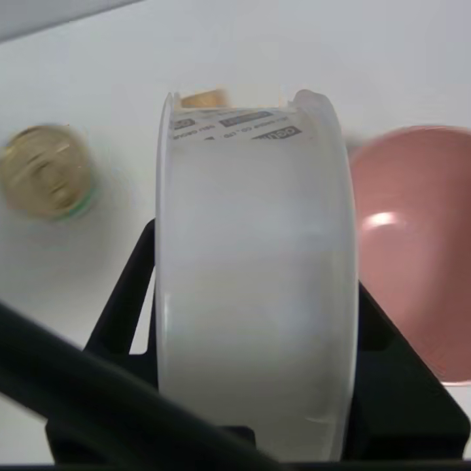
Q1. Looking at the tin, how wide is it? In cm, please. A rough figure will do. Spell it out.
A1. seven centimetres

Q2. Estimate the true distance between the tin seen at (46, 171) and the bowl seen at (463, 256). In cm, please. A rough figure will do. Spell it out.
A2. thirty centimetres

